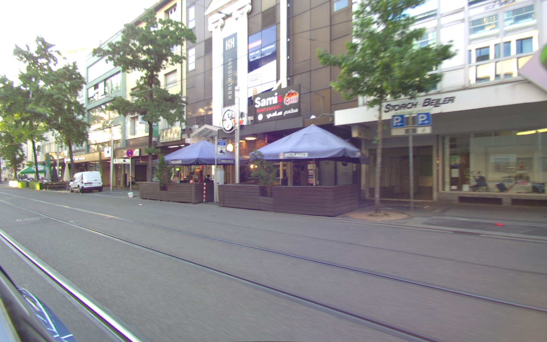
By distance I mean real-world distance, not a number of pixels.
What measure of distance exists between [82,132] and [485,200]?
32.9 meters

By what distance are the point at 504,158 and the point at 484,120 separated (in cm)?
179

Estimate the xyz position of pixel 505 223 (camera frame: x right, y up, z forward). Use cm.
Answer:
(635, -141, 764)

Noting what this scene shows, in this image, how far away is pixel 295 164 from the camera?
17910 millimetres

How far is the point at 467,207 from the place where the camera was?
35.8 ft

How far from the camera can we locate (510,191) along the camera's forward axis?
1113 centimetres

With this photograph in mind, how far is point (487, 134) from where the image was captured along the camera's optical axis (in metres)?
12.8

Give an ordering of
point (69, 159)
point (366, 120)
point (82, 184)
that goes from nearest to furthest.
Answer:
point (366, 120), point (82, 184), point (69, 159)

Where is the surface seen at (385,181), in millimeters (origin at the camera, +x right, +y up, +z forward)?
(6661, -617, 16273)

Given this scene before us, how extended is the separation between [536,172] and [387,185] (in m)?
6.74

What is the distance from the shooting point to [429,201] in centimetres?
1224

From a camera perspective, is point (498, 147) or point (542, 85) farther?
point (498, 147)

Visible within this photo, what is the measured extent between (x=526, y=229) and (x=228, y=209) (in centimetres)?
956

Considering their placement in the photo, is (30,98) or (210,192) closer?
(210,192)

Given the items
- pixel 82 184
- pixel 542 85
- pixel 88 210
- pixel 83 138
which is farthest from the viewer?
pixel 83 138

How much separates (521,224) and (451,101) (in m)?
4.09

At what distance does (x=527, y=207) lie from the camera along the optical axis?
33.4 feet

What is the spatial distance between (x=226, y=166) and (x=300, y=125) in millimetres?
7099

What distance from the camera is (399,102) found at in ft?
34.0

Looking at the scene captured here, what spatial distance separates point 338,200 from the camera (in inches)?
374

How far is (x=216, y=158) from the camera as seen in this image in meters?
15.5

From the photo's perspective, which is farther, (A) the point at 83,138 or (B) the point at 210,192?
(A) the point at 83,138

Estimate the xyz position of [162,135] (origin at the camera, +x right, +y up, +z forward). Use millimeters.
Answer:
(-8047, 2503, 21352)
